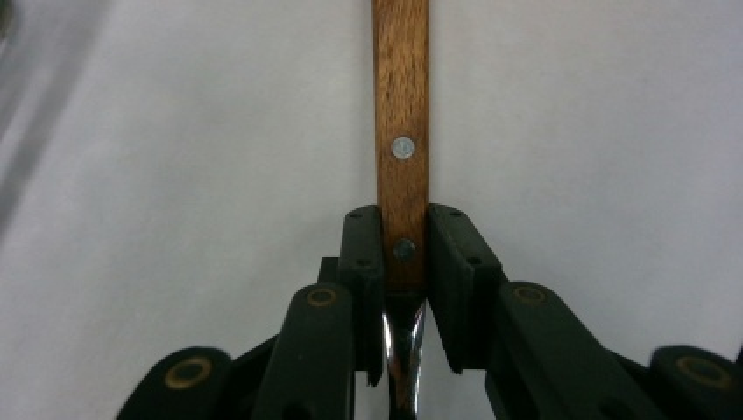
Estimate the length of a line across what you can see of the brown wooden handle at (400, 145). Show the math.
Actual span ≈ 1.1 cm
Edges: (377, 145), (426, 145)
Apparent span = 426 - 377 = 49 px
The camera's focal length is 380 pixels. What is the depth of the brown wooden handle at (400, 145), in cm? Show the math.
Depth = focal length × actual span / apparent span = 380 × 1.1 / 49 = 8.5 cm
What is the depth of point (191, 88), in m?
0.11
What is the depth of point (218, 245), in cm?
11.0
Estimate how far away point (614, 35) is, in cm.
11.2
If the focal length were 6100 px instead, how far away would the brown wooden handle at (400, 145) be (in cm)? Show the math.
Depth = focal length × actual span / apparent span = 6100 × 1.1 / 49 = 136.9 cm
